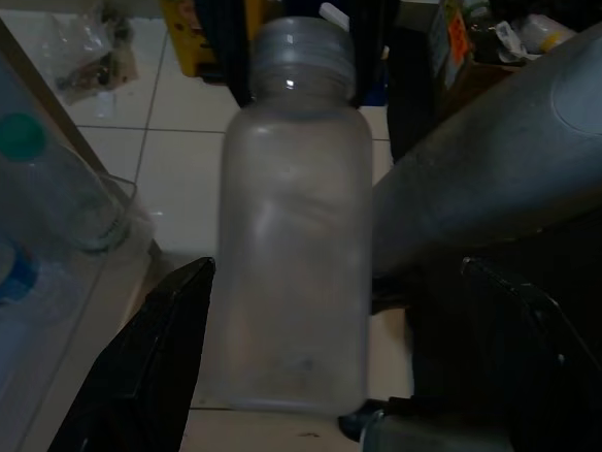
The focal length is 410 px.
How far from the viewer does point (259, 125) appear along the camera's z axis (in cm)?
12.9

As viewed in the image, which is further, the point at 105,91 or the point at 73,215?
the point at 105,91

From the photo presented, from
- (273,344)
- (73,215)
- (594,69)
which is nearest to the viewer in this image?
(273,344)

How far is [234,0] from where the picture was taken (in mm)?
117

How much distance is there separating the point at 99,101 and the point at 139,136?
4.66 inches

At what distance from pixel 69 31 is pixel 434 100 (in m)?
0.772

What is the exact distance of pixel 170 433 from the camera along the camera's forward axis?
7.8 centimetres

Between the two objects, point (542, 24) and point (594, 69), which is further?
point (542, 24)

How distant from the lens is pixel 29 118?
27.2 cm

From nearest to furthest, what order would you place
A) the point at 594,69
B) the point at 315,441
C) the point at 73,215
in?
the point at 594,69
the point at 73,215
the point at 315,441

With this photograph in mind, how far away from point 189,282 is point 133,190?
1.114 ft

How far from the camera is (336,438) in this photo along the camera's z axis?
65.7cm

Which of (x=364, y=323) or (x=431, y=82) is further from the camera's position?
(x=431, y=82)

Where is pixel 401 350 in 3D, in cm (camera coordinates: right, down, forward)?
(17.6, 21.7, 72.2)

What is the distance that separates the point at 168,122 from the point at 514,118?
0.736m

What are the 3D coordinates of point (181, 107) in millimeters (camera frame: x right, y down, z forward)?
(-243, -242, 844)

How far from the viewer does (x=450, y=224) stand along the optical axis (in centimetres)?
29.1

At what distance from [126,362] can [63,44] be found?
38.72 inches

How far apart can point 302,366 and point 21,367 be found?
32.5 centimetres

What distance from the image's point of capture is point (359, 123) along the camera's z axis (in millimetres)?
138

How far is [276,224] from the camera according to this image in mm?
128

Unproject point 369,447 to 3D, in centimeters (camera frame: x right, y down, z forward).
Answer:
(6.9, 22.3, 41.5)

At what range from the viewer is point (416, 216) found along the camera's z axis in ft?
1.045
